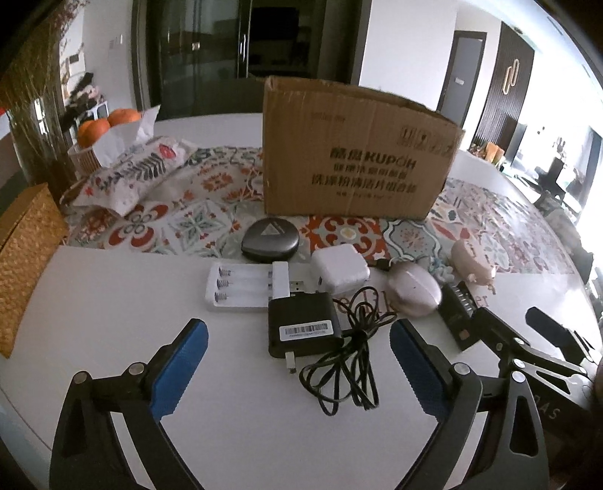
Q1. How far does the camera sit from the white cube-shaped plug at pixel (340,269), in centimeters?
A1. 20.0 centimeters, roughly.

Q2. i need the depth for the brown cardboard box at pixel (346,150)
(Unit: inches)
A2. It's 8.4 inches away.

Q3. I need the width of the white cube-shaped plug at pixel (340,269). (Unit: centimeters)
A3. 5.1 centimeters, roughly.

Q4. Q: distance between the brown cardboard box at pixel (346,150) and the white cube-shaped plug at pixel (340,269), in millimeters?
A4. Just about 119 millimeters.

